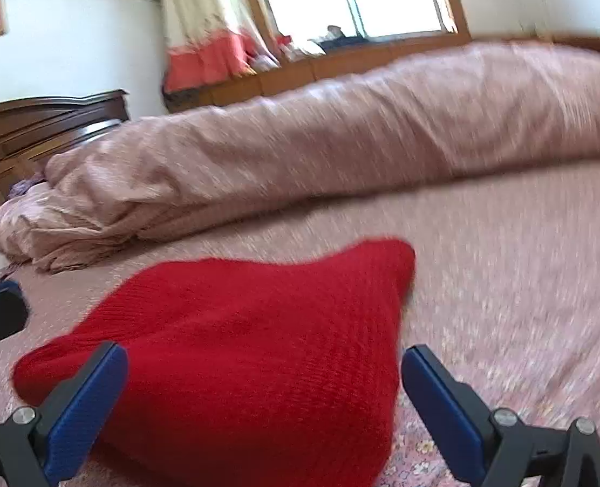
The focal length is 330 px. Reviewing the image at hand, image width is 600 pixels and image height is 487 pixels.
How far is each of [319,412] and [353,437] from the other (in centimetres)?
1.7

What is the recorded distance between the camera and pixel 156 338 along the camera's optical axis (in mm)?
163

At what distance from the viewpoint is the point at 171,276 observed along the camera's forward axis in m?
0.246

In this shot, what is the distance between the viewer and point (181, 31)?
6.981ft

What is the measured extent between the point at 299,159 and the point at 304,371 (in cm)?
34.7

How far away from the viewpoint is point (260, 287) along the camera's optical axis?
199mm

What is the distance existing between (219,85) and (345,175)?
7.023ft

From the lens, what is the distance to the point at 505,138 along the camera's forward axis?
15.40 inches

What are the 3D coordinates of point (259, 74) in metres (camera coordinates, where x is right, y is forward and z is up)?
(-0.258, 2.085, 1.183)

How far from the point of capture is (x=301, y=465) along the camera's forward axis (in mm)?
104

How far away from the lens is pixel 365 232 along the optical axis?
38.2 centimetres

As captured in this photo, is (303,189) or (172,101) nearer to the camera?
(303,189)

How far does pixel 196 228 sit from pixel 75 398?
0.450 meters

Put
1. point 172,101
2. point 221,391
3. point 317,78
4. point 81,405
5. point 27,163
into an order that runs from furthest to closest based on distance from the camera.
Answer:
point 172,101, point 317,78, point 27,163, point 221,391, point 81,405

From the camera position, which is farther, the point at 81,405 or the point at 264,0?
the point at 264,0

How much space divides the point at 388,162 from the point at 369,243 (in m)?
0.211

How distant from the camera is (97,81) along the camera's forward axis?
1632 mm

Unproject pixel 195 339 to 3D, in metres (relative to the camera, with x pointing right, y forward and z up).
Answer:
(-0.053, 0.159, -0.050)

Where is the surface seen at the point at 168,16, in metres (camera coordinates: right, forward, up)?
(-1.009, 2.064, 1.872)

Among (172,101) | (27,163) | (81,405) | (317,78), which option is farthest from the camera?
(172,101)

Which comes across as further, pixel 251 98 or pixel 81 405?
pixel 251 98

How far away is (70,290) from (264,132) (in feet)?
1.326

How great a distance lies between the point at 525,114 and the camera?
0.381 m
